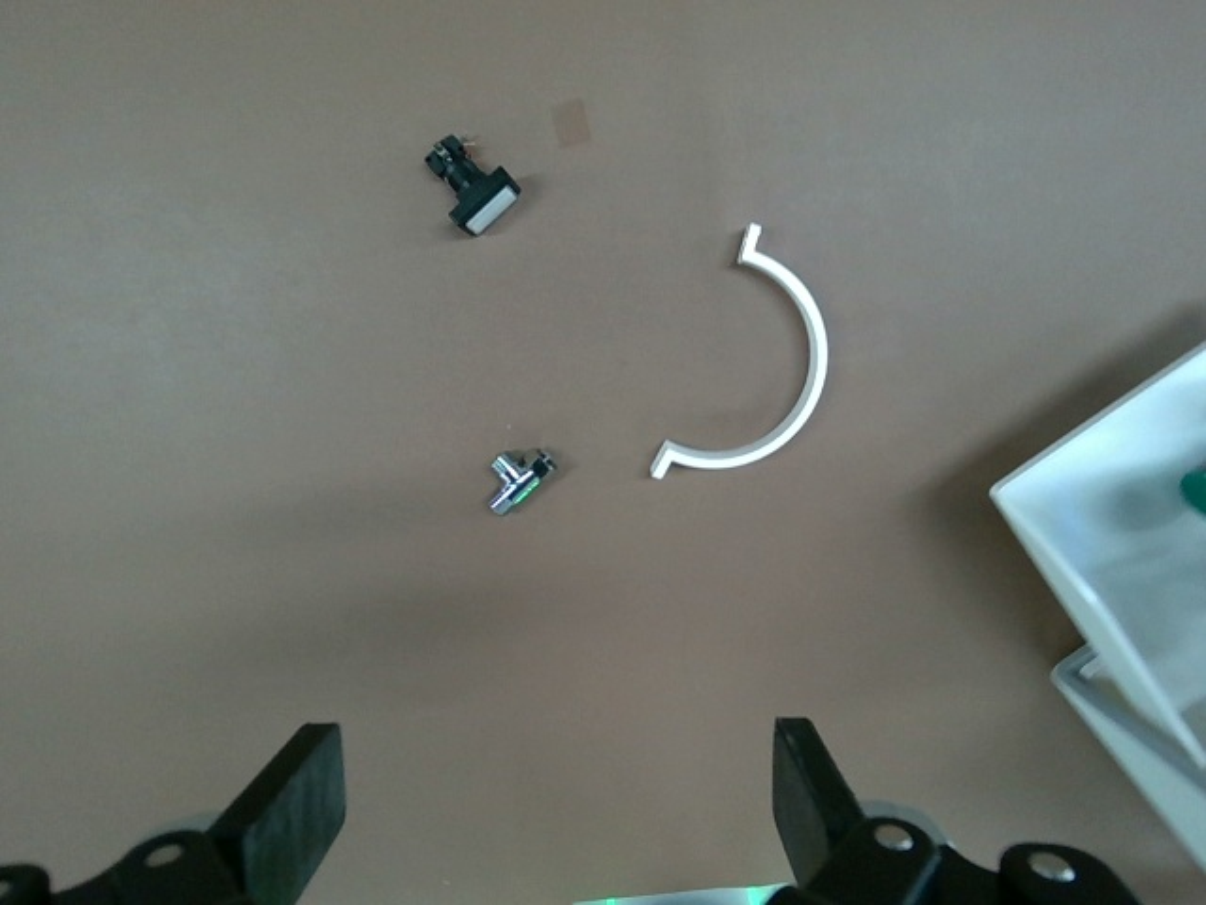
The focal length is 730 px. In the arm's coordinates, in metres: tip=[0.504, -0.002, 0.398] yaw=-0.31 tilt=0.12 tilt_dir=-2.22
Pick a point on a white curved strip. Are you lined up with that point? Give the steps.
White curved strip: pixel (671, 453)
Where the gripper would land: (615, 438)
Error right in the image ~ 0.042 m
Error up in the image ~ -0.010 m
Image right, in the arm's axes = (cos(yaw), sin(yaw)) = (cos(-0.31), sin(-0.31)) = (0.952, -0.305)
Image up, in the arm's axes = (-sin(yaw), cos(yaw)) = (0.305, 0.952)
Move = error right * image right + error up * image up = 0.042 * (0.952, -0.305) + (-0.010) * (0.305, 0.952) = (0.037, -0.022) m
Goal = tip + move = (0.504, -0.002) + (0.037, -0.022) = (0.541, -0.024) m
Distance to move = sqrt(0.037**2 + (-0.022)**2) = 0.043 m
Lined up (within 0.02 m)? 0.043 >= 0.02, so no
